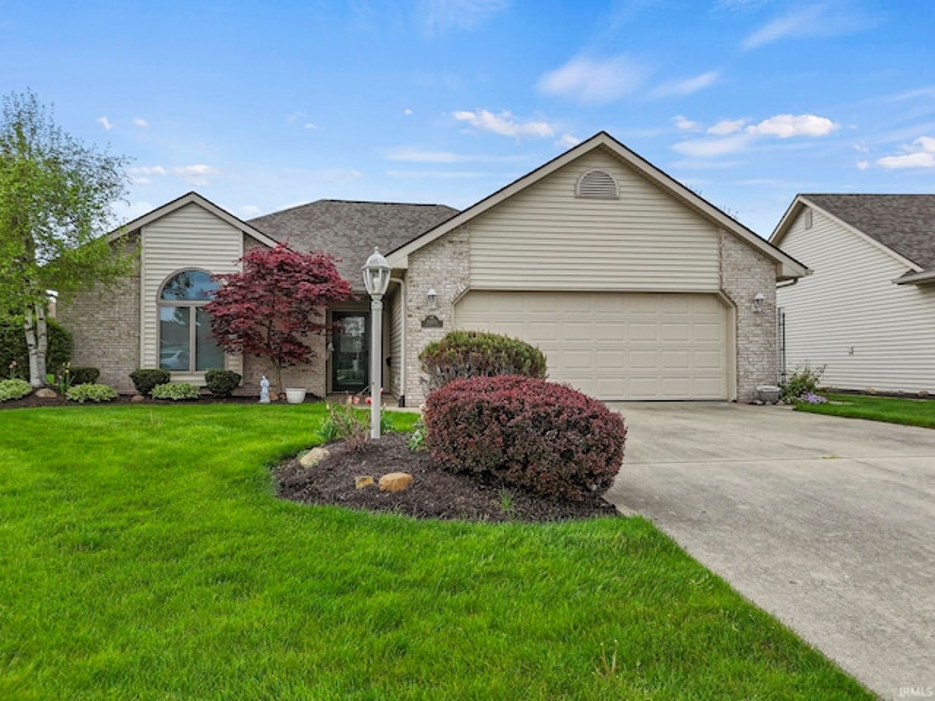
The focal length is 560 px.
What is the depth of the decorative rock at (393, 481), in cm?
441.4
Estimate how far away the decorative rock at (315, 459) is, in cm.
529.3
